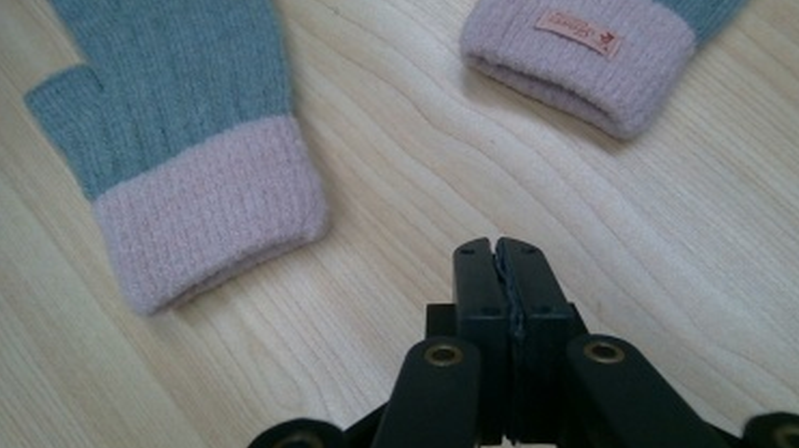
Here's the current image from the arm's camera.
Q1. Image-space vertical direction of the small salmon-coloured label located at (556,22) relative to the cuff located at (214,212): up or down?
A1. Up

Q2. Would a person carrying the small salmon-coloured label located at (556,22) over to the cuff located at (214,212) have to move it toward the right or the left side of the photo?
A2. Left

